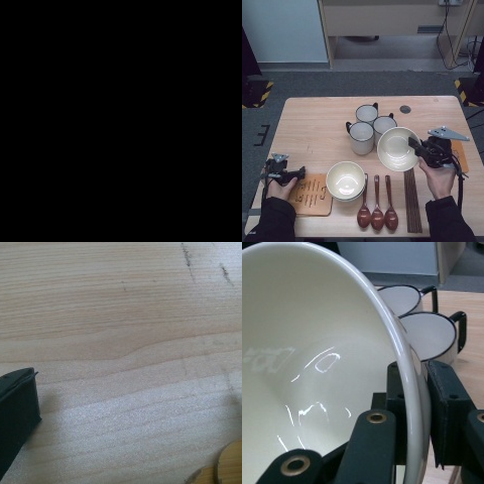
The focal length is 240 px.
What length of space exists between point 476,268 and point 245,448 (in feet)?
5.90

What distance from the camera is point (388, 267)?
5.596ft

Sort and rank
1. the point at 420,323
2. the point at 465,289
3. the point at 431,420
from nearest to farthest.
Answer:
the point at 431,420, the point at 420,323, the point at 465,289

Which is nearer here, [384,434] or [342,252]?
[384,434]

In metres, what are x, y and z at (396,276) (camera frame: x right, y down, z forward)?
(0.245, -0.615, 1.706)

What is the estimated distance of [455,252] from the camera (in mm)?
1651

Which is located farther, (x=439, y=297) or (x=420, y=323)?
(x=439, y=297)

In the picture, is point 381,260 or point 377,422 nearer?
point 377,422

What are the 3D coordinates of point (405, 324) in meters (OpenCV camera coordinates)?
(0.054, -0.048, 0.295)

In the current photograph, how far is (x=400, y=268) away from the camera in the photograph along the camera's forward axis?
1661 mm

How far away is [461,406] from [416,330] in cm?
22.3

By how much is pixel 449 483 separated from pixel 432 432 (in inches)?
7.54

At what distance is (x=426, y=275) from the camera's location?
5.229ft

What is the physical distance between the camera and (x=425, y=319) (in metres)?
0.29

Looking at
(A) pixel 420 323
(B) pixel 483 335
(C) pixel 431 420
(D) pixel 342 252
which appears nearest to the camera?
(C) pixel 431 420

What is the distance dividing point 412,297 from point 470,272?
4.903 feet

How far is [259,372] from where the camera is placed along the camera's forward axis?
171 mm

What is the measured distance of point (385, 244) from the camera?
159.0cm

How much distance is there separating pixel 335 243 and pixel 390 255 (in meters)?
0.37

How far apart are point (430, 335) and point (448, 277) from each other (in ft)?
4.98

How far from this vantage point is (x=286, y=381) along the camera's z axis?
0.17 m

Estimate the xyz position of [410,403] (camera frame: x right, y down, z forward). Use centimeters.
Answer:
(1.4, 1.2, 7.1)

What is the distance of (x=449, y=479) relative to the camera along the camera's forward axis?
9.38 inches
